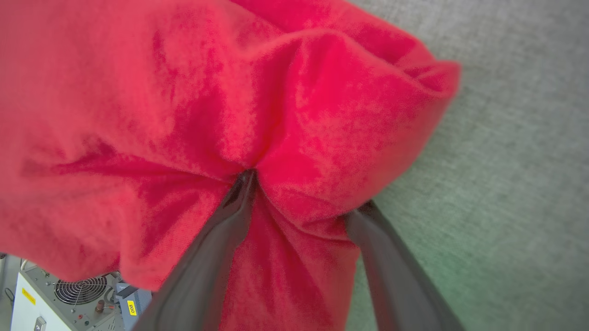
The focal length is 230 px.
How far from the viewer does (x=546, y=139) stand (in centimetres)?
6.1

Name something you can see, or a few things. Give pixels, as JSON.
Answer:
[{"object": "fan grille", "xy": [69, 293]}, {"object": "garment", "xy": [183, 92]}]

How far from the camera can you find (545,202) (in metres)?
0.064
